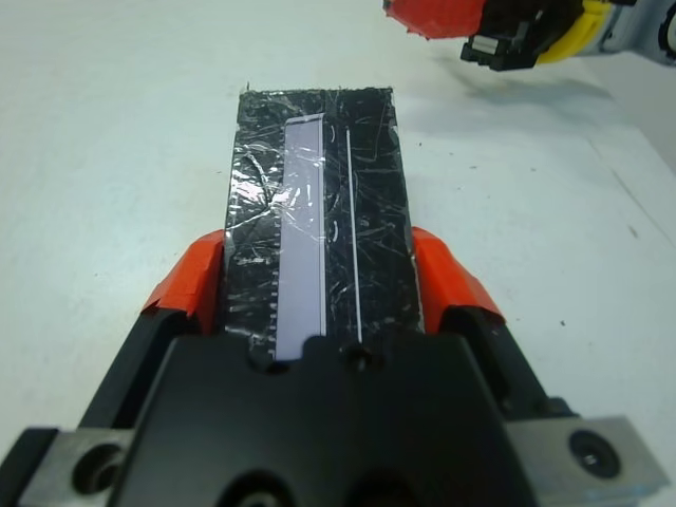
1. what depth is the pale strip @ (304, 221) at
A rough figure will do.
~0.11 metres
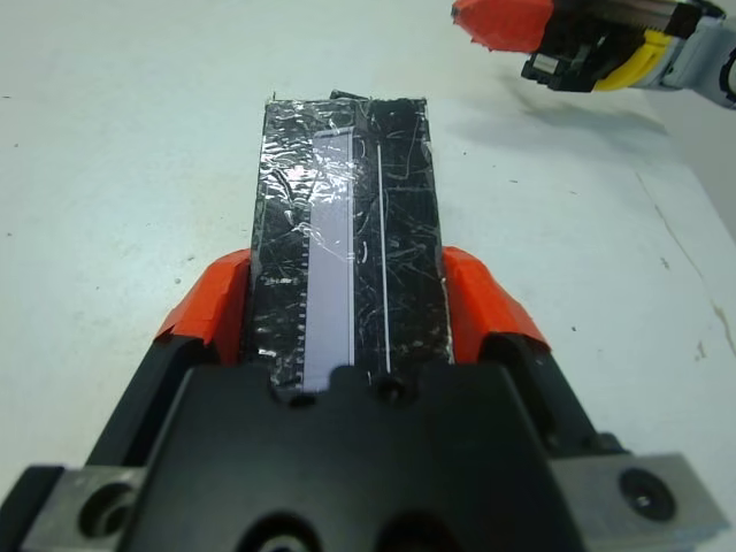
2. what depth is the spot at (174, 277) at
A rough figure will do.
~0.13 metres
